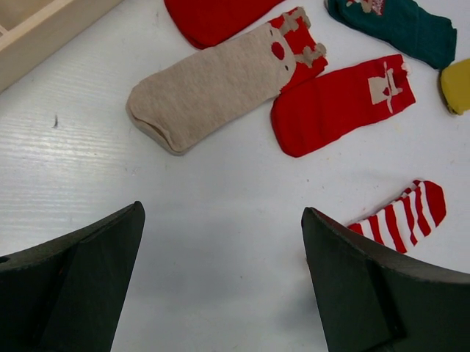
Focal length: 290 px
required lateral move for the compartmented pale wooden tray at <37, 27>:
Left.
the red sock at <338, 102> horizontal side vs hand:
Right.
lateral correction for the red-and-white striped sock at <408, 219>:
Right 26 centimeters.
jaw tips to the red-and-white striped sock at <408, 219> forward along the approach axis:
14 centimeters.
